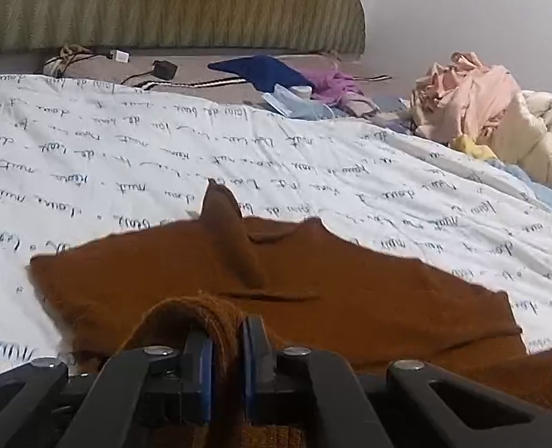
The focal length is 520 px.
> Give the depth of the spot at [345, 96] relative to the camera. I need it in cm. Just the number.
139.8
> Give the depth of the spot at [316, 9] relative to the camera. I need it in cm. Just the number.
208.1
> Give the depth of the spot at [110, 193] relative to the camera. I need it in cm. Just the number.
53.3
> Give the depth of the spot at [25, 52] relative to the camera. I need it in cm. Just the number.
116.8
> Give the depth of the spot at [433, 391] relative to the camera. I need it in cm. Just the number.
8.4
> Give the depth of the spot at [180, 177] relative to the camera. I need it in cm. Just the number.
61.9
